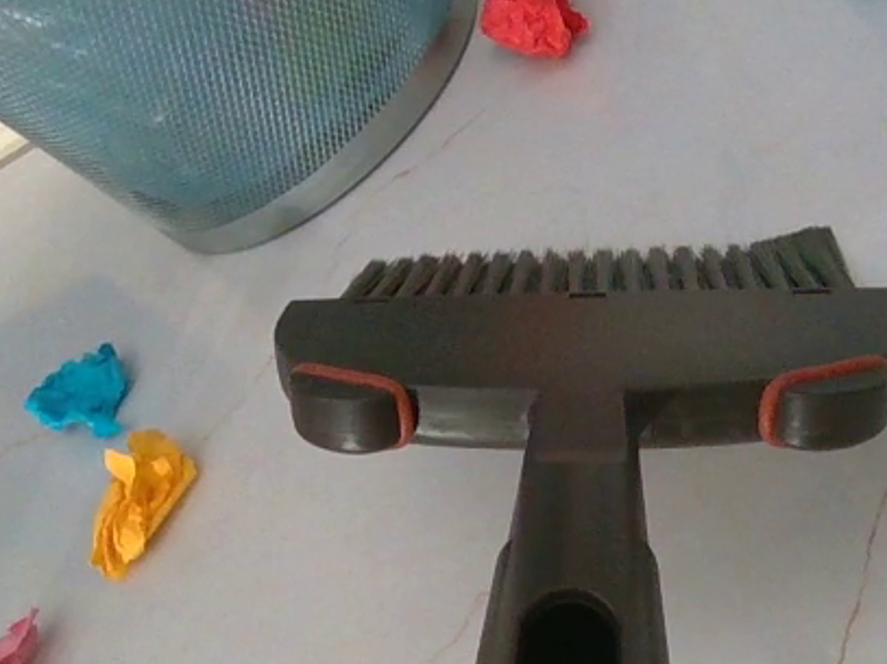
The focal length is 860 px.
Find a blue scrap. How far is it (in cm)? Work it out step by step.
Location: (90, 388)
Endpoints: (42, 423), (127, 380)
Apparent span = √((127 − 42)² + (423 − 380)²) = 95 px
Physical span ≈ 4.1 cm
Depth = focal length × physical span / apparent span = 860 × 4.1 / 95 = 37.1 cm
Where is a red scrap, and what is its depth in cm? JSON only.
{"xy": [530, 18], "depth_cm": 34.7}
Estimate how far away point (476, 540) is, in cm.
26.5
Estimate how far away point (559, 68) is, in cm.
35.7
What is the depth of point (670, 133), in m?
0.307
